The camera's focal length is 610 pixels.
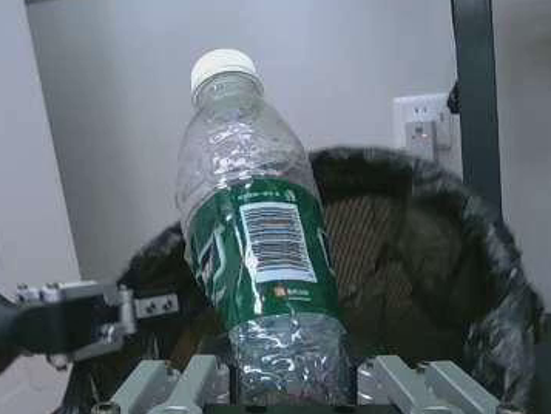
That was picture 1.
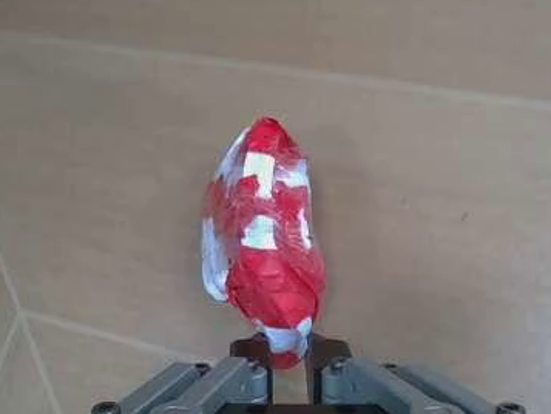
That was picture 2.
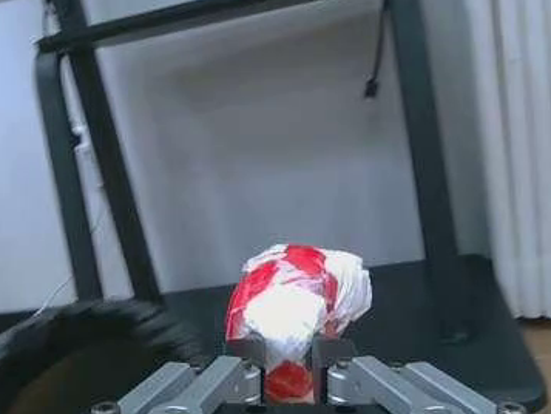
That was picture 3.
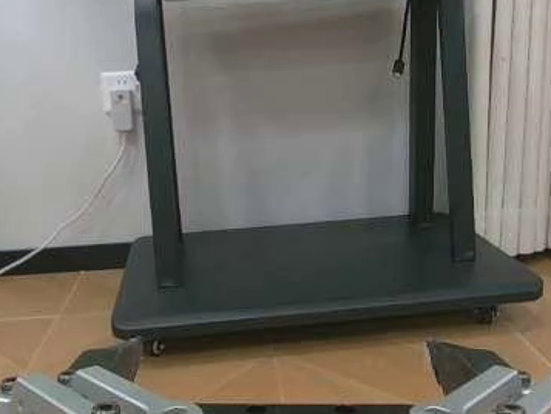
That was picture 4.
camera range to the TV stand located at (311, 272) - 1069 mm
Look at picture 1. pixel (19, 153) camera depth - 847 mm
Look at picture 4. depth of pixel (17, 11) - 1208 mm
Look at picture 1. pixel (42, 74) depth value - 1181 mm
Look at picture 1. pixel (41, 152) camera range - 891 mm
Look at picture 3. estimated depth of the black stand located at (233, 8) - 788 mm
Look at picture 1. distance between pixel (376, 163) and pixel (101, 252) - 1041 mm
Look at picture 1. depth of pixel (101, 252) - 1252 mm
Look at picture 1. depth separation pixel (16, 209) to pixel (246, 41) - 195 mm
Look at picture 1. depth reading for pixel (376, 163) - 305 mm
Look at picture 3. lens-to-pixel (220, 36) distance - 1073 mm
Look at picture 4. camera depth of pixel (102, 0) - 1218 mm
